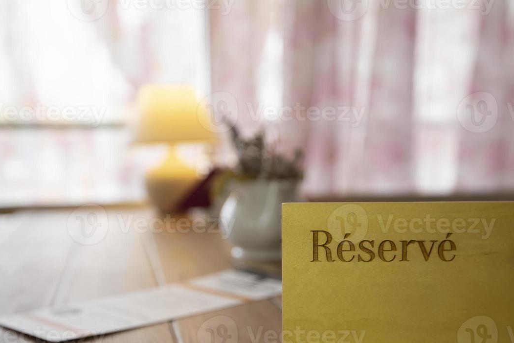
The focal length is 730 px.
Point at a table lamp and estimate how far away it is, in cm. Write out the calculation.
Pixel: (171, 129)
Edges: (169, 213), (171, 85)
Size in the image = √((171 - 169)² + (213 - 85)²) = 128 px
Physical size ≈ 25.5 cm
Distance from the camera = focal length · physical size / size in the image = 730 · 25.5 / 128 = 145.4 cm
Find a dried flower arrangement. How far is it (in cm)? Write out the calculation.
Pixel: (264, 159)
Edges: (234, 147), (303, 174)
Size in the image = √((303 - 234)² + (174 - 147)²) = 74 px
Physical size ≈ 9.2 cm
Distance from the camera = focal length · physical size / size in the image = 730 · 9.2 / 74 = 90.8 cm
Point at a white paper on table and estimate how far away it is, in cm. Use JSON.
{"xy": [139, 307], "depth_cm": 69.0}
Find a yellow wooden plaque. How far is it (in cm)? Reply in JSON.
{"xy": [408, 282], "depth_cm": 49.0}
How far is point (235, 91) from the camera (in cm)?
178.9
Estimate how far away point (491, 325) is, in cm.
49.0
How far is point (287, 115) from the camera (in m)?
1.798
